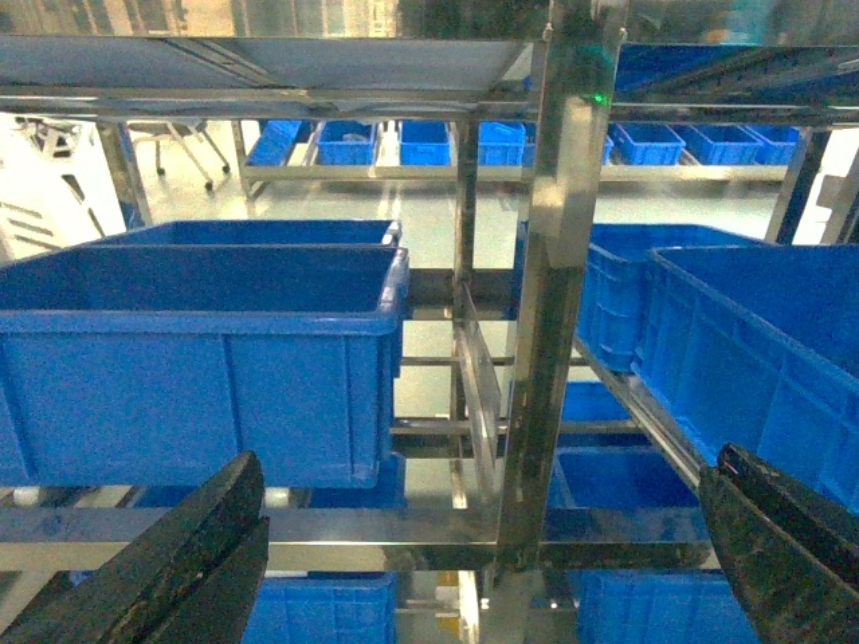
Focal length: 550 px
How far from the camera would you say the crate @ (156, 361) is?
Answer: It's 450 mm away.
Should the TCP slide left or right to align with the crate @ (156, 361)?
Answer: Left, as far as I can tell.
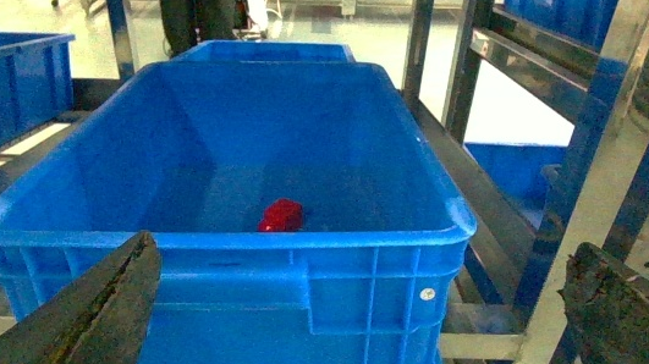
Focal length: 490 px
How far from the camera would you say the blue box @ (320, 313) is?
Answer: It's 322 mm away.
